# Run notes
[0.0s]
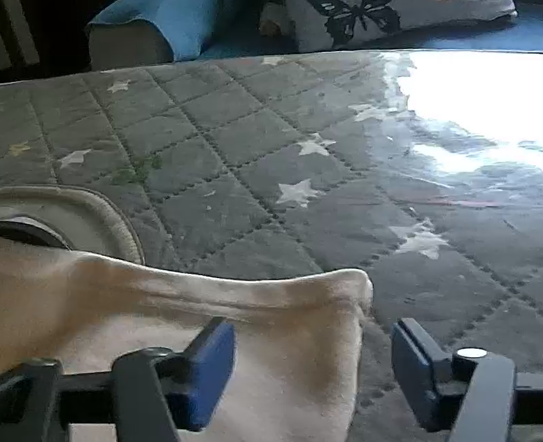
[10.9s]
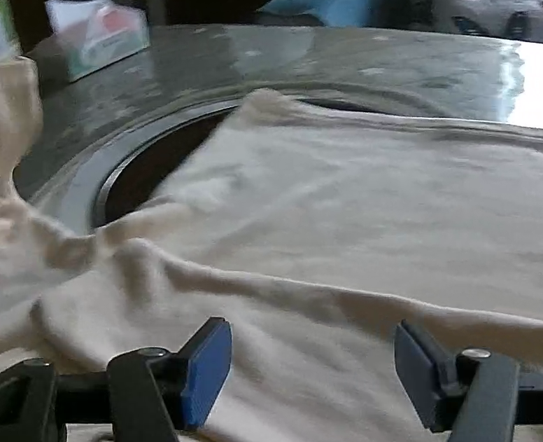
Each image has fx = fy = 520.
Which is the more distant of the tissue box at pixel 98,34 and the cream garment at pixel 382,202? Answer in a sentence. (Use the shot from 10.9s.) Of the two, the tissue box at pixel 98,34 and the cream garment at pixel 382,202, the farther is the tissue box.
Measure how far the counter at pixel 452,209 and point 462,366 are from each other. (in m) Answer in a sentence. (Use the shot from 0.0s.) Point 462,366 lies at a distance from the counter at pixel 452,209 of about 0.168 meters.
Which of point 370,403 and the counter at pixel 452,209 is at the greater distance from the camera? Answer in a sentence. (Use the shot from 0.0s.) Ranking point 370,403 and the counter at pixel 452,209 by depth, the farther comes out as the counter at pixel 452,209.
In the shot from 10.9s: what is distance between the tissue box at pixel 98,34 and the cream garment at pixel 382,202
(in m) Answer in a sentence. From the tissue box at pixel 98,34 to the cream garment at pixel 382,202 it is 0.454 meters.
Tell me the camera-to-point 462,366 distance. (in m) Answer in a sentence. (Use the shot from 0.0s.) From the lens, point 462,366 is about 0.095 meters away.
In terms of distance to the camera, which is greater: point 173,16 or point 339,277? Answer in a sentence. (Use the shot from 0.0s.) Depth comparison of point 173,16 and point 339,277: the farther is point 173,16.
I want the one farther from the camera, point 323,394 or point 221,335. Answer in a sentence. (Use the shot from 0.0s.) For point 323,394 versus point 221,335, the deeper object is point 323,394.
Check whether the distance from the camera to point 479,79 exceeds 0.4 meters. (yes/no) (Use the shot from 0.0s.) no
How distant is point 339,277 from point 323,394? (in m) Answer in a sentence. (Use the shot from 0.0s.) The estimated distance from point 339,277 to point 323,394 is 0.048 meters.
